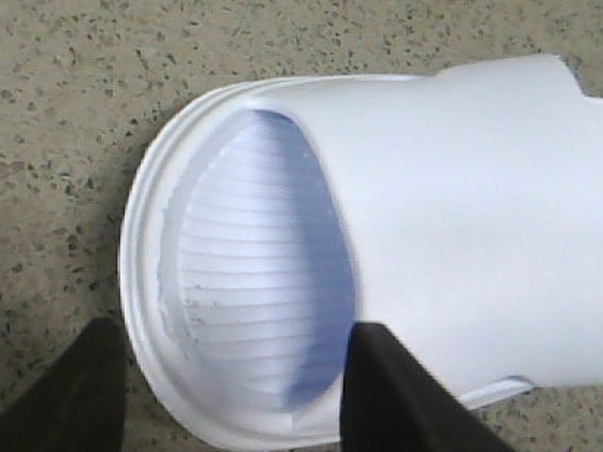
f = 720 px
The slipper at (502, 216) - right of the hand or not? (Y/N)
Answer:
Y
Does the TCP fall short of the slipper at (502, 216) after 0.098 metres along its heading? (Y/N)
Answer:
N
